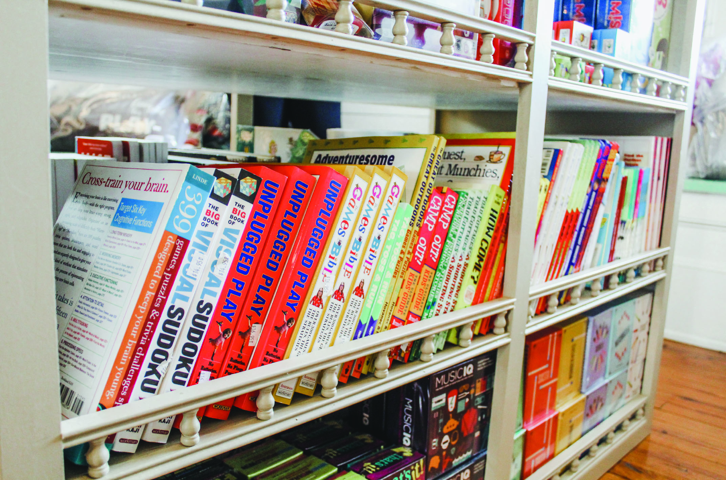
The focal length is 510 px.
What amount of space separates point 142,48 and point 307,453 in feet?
2.22

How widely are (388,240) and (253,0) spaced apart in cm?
36

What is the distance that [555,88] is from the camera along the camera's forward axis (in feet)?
3.02

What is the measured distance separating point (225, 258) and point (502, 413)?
0.65m

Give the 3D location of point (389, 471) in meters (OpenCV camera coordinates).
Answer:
(0.04, 0.38, 0.82)

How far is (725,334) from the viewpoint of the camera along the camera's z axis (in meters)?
2.46

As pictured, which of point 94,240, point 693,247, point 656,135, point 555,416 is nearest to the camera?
point 94,240

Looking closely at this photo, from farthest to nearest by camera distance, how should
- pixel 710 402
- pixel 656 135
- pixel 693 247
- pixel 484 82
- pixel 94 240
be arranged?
pixel 693 247, pixel 710 402, pixel 656 135, pixel 484 82, pixel 94 240

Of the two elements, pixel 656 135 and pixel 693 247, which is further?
pixel 693 247

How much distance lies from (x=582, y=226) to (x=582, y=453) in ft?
2.13

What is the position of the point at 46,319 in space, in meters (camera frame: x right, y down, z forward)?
(-0.27, 0.07, 0.43)

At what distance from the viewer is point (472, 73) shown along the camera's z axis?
0.75 metres

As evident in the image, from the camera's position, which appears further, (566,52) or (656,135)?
(656,135)

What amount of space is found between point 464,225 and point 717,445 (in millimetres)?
1286

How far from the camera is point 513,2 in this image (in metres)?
0.89

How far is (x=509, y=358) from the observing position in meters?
0.94

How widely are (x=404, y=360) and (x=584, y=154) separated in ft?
2.09

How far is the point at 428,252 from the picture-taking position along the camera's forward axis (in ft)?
2.68

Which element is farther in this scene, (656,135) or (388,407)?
(656,135)

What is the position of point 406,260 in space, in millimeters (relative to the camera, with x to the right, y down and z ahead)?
(68, 32, 788)

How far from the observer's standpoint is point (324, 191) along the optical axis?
65 centimetres

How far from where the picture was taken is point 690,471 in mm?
1385

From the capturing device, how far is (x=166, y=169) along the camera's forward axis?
22.3 inches
